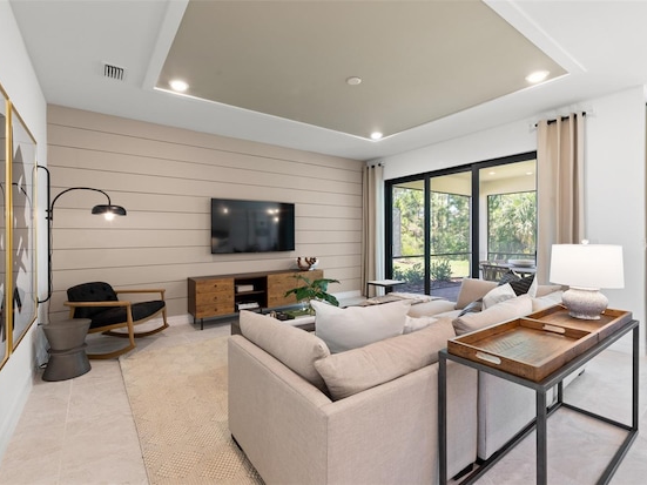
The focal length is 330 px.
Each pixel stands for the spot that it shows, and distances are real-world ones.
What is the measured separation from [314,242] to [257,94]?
9.46ft

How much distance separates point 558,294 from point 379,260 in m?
3.44

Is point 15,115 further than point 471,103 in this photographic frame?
No

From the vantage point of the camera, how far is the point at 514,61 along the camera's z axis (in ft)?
9.53

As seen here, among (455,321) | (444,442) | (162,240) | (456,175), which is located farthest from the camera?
(456,175)

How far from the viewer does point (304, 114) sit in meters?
4.00

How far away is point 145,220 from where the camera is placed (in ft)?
13.5

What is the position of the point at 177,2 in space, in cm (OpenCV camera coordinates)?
(-91, -150, 203)

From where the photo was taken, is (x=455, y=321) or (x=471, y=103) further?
(x=471, y=103)

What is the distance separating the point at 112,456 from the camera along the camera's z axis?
5.94 ft

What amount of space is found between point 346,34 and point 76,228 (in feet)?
11.6

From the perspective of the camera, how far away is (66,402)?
2.36 m

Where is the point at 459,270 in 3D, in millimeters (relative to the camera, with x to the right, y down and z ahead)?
(2102, 436, 5275)

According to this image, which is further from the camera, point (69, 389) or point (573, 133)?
point (573, 133)

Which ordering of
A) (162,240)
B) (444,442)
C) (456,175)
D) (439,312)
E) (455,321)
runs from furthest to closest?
(456,175), (162,240), (439,312), (455,321), (444,442)

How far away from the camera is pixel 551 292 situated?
313 centimetres

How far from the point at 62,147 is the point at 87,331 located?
2148mm

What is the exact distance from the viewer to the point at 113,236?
3.91 m

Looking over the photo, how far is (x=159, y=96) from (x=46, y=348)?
2.77 meters

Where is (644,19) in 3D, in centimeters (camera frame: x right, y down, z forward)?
(219, -153, 239)

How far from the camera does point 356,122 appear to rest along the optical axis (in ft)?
14.2

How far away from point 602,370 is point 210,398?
133 inches

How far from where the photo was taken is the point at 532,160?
431 cm
